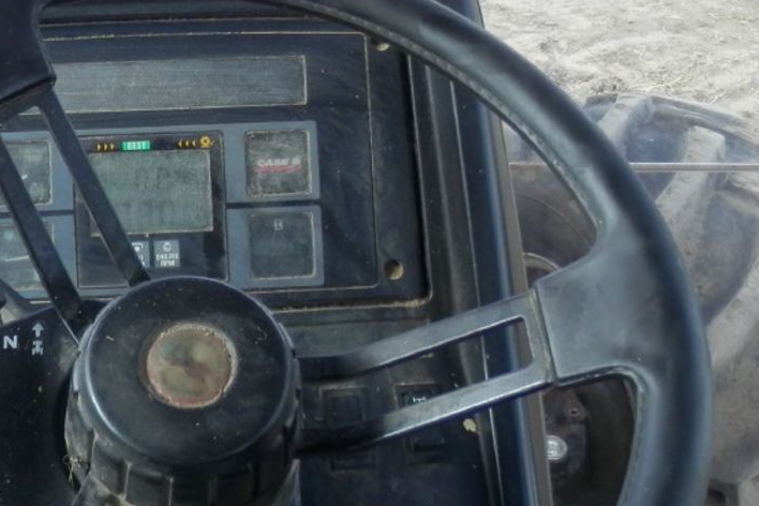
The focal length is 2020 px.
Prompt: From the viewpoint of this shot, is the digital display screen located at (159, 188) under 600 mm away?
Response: nope

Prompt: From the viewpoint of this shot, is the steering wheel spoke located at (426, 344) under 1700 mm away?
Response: yep

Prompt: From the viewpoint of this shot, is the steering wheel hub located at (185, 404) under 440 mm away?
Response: nope

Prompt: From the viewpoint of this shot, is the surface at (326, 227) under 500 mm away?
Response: nope

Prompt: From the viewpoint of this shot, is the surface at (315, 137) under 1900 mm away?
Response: yep

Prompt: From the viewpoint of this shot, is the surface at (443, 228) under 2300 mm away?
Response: yep

